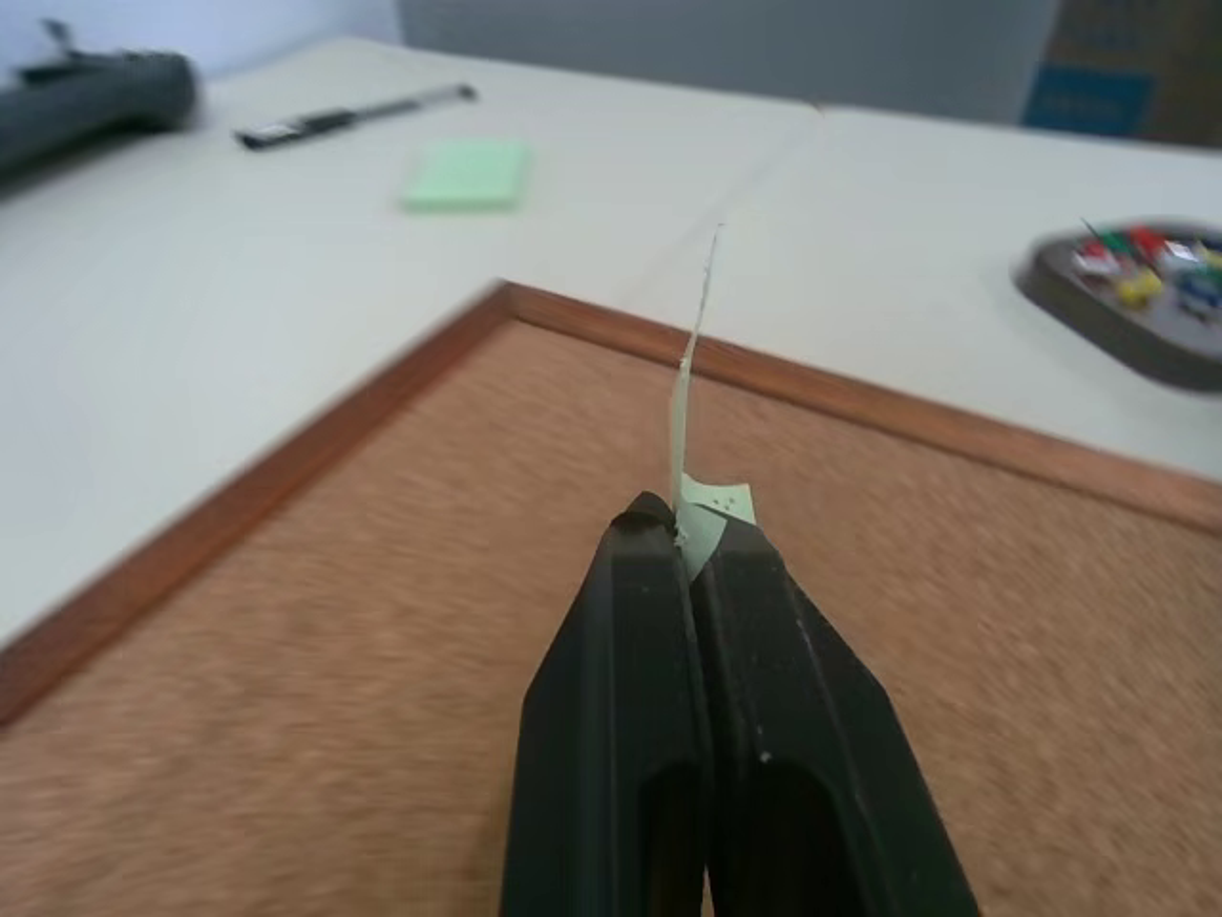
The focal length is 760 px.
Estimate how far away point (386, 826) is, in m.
0.126
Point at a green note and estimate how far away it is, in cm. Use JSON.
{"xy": [464, 176], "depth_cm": 36.4}
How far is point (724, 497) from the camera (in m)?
0.116
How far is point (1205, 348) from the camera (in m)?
0.231
